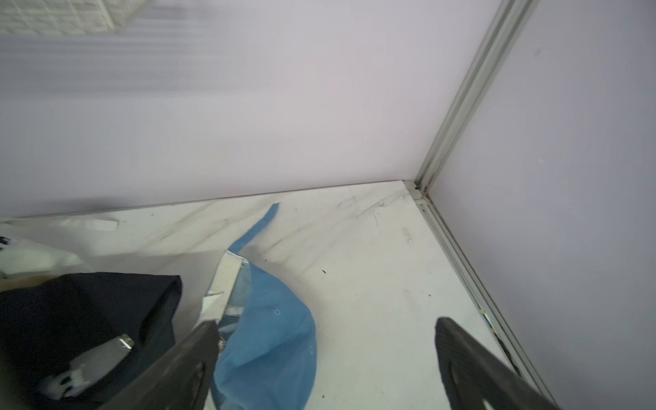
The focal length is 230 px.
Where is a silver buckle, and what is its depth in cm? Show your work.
Location: (103, 358)
Edge pixels: (79, 355), (98, 382)
Span in pixels = √((98 − 79)² + (382 − 355)²) = 33 px
Real span ≈ 4.0 cm
Distance from the camera = focal length × real span / span in pixels = 230 × 4.0 / 33 = 27.9 cm
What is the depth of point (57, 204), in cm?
41.1
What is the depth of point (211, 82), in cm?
32.9
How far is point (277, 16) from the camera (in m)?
0.291
